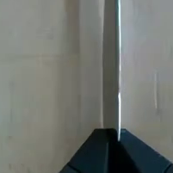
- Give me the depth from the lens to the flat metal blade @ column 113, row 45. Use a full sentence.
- The flat metal blade @ column 113, row 45 sits 0.098 m from the camera.
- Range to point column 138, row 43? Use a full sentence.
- The depth of point column 138, row 43 is 0.098 m.
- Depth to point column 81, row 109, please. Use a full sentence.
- Along the camera's viewing axis, point column 81, row 109 is 0.098 m out.
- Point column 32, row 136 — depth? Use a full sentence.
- Relative to the camera, point column 32, row 136 sits at a depth of 0.099 m.
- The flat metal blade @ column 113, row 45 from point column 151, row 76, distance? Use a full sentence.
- The segment joining the flat metal blade @ column 113, row 45 and point column 151, row 76 has a length of 0.017 m.
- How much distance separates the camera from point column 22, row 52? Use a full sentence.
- Looking through the camera, point column 22, row 52 is about 0.104 m away.
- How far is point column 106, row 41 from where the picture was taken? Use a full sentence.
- Point column 106, row 41 has a depth from the camera of 0.099 m.
